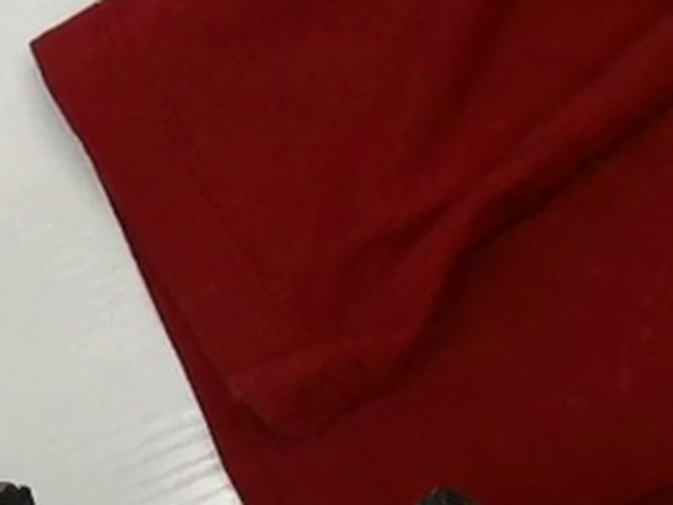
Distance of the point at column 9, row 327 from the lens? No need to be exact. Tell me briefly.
Roughly 10 inches.
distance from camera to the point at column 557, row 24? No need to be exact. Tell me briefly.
Estimated at 10 inches.
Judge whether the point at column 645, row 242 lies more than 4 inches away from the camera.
yes
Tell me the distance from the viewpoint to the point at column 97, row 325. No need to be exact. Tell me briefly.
10 inches.
